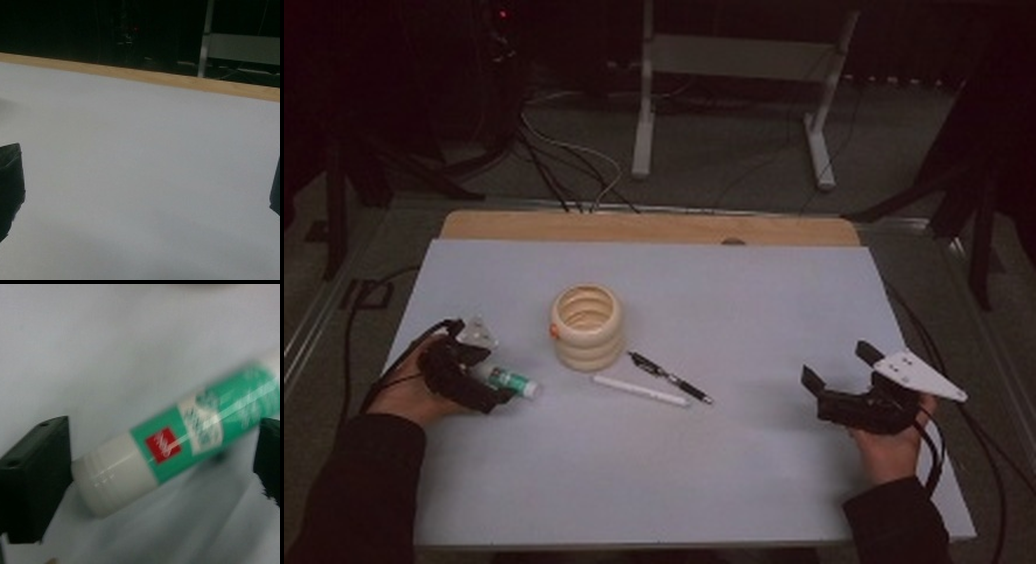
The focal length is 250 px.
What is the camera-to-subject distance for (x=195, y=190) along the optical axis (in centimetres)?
22.9

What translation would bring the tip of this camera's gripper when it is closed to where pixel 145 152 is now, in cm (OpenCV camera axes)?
(0.5, 0.7, 15.9)

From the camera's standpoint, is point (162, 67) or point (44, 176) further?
point (162, 67)

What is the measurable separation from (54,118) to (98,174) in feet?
0.419

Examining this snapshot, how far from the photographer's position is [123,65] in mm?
1871

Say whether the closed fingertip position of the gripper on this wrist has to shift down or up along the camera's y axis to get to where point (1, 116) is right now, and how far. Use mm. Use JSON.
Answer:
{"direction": "up", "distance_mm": 39}

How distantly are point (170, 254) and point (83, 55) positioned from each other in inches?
62.75

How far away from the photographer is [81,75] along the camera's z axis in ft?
1.472

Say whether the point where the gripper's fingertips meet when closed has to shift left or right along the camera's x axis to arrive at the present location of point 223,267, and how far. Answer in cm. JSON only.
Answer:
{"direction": "right", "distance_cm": 5.5}

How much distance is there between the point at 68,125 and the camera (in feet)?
1.036

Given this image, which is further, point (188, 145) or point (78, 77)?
point (78, 77)

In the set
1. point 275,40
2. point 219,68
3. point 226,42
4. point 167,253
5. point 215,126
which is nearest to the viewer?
point 167,253

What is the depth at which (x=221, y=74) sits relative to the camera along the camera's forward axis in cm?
190.2

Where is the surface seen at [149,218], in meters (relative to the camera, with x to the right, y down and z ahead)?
(0.008, 0.063, 0.204)

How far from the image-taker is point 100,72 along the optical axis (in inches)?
20.03

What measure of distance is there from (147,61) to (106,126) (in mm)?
1930

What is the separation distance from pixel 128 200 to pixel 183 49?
1804 mm

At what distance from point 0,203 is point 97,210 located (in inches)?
5.73

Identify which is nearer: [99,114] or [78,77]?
[99,114]

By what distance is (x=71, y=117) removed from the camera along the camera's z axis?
1.088 feet

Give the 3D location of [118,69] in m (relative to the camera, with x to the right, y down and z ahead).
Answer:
(-0.045, -0.146, 0.523)

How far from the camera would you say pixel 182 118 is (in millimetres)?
326

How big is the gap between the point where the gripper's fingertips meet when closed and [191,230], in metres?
0.112

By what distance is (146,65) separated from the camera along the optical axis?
214.5cm

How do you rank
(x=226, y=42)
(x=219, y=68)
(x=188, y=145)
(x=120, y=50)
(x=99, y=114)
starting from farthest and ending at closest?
(x=219, y=68) > (x=120, y=50) > (x=226, y=42) > (x=99, y=114) > (x=188, y=145)

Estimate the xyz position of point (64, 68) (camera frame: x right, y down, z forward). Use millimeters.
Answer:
(-162, -154, 534)

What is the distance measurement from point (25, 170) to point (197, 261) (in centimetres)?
17.8
